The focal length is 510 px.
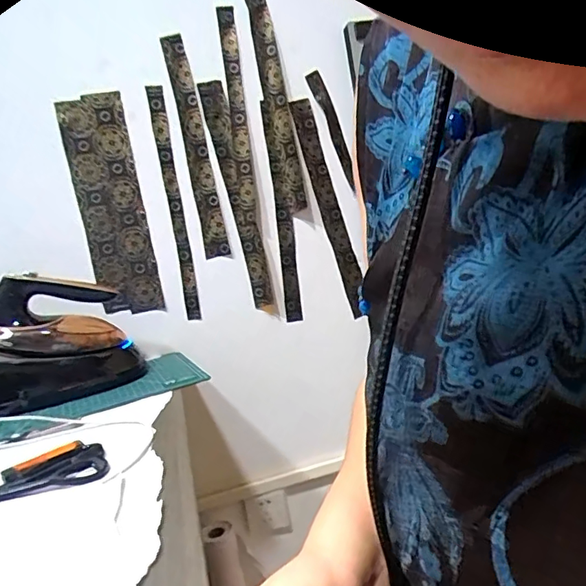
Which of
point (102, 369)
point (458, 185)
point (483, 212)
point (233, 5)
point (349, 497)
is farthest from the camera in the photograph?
point (233, 5)

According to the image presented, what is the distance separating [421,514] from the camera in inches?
7.44

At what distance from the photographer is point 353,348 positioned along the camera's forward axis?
1098 mm

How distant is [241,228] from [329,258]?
0.656ft

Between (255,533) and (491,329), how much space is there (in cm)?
102.6

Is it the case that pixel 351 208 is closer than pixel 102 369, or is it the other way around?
pixel 102 369

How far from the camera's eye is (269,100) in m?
1.013

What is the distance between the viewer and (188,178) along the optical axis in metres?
0.985

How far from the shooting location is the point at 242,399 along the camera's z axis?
3.395ft

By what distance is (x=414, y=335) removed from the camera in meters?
0.190

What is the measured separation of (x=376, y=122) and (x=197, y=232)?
782mm

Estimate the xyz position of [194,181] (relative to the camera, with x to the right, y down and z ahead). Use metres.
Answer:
(-0.191, -0.216, 0.988)

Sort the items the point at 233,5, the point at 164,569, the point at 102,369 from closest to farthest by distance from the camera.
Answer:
1. the point at 164,569
2. the point at 102,369
3. the point at 233,5

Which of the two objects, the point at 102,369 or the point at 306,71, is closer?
the point at 102,369

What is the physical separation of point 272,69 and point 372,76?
32.56 inches

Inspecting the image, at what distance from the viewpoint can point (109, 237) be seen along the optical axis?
0.963 metres

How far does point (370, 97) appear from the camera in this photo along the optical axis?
259 millimetres

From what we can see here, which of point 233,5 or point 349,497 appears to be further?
point 233,5

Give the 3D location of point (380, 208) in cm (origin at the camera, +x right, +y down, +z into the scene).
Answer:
(4.0, -3.9, 23.3)

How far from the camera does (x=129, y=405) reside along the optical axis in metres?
0.723

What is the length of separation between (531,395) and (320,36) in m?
1.045

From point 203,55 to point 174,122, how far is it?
14.2cm

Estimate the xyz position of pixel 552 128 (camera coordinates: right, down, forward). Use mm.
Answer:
(65, -41, 127)
